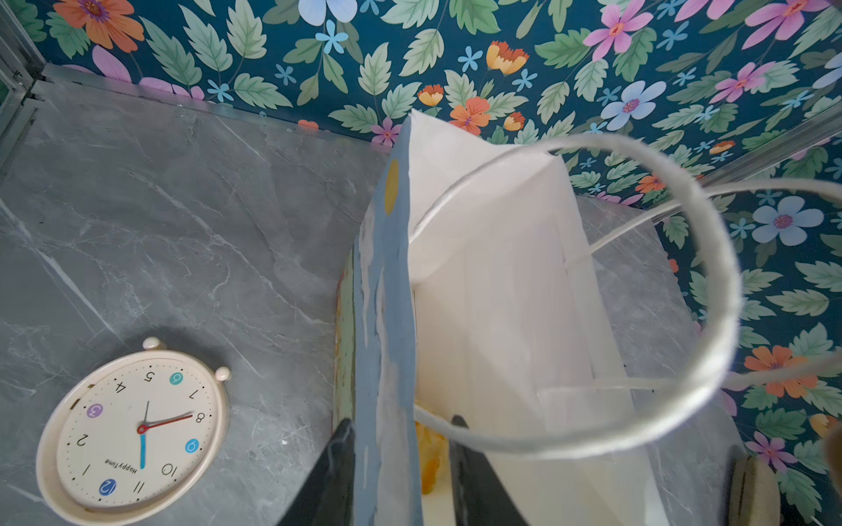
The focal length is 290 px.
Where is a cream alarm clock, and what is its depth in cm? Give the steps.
Position in the image: (133, 435)
Edge pixels: (82, 380), (189, 488)
Apparent size = √((189 − 82)² + (488 − 380)²) = 152 px
Real size ≈ 12.5 cm
Distance from the camera = focal length × real size / apparent size = 290 × 12.5 / 152 = 23.8 cm
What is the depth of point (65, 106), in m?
0.355
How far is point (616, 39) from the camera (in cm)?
39.8
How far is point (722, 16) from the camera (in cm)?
38.0
